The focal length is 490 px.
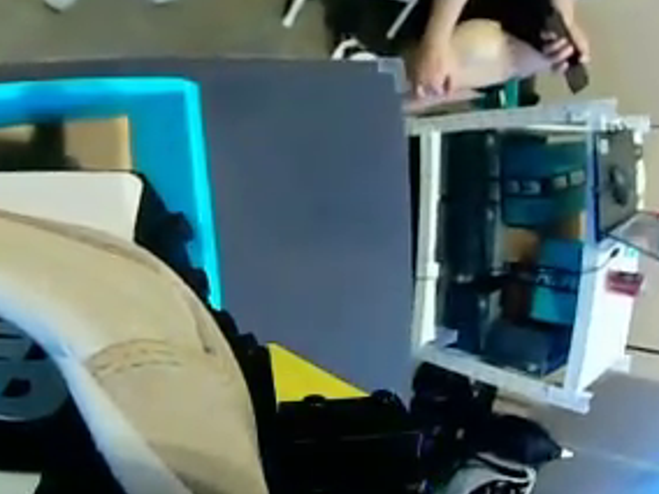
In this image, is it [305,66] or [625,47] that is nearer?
[305,66]

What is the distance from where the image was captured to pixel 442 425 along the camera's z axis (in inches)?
63.16

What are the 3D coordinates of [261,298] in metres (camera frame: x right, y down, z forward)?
(-0.065, 0.050, 0.472)

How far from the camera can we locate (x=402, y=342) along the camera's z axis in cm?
60.8

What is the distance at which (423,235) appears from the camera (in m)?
1.589

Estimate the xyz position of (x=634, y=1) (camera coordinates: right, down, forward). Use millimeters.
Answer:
(1236, -851, 1445)

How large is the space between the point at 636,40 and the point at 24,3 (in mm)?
2013

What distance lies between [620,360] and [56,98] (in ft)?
5.586

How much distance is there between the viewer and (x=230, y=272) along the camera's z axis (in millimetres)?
450

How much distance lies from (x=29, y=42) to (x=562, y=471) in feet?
7.034

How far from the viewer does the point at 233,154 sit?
43.4cm

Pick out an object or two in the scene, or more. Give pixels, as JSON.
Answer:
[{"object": "white fabric sneaker", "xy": [52, 293]}]

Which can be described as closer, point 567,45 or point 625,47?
point 567,45

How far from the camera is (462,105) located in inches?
63.45

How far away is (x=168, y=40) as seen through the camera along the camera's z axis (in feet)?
3.632

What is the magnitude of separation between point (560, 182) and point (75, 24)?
4.568ft

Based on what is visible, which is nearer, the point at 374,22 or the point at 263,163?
the point at 263,163

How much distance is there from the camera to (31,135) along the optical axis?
0.314m
